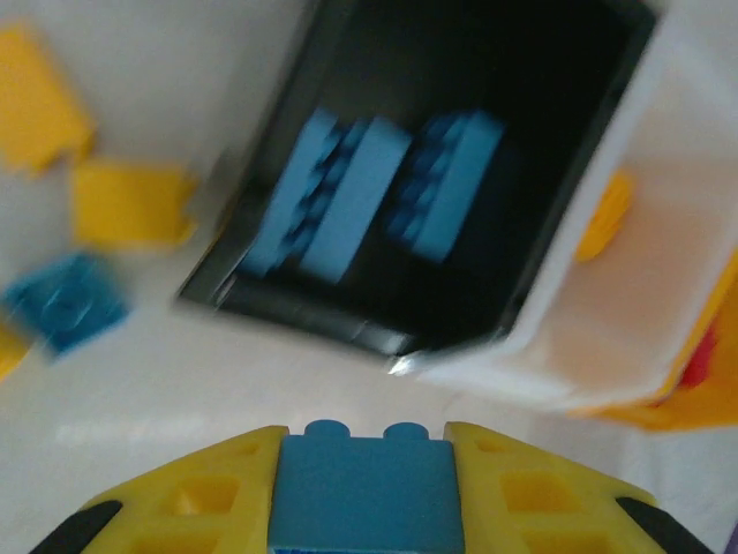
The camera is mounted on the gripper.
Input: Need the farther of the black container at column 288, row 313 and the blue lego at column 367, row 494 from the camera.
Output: The black container
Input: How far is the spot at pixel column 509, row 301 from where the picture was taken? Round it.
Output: 7 in
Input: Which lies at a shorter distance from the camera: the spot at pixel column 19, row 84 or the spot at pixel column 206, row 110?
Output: The spot at pixel column 19, row 84
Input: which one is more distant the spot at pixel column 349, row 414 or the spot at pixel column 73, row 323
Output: The spot at pixel column 349, row 414
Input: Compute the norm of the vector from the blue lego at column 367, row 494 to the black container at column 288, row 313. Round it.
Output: 5 in
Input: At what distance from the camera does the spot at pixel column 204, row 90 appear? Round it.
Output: 7 in
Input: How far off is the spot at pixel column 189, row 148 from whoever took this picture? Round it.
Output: 7 in
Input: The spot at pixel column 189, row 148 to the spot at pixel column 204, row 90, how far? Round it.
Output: 1 in
